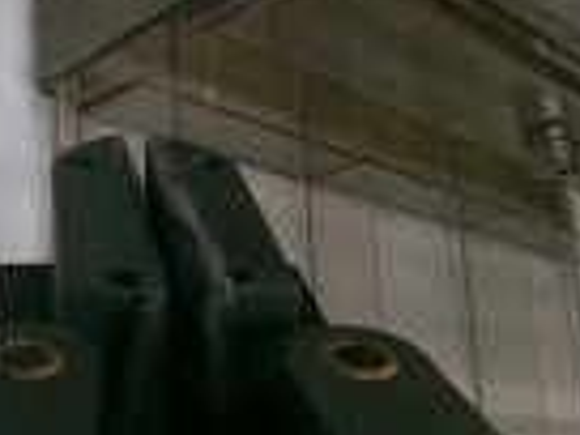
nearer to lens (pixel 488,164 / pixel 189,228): Pixel 189,228
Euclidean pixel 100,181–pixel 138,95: 75 mm
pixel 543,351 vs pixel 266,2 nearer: Pixel 266,2
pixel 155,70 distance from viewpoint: 168 mm
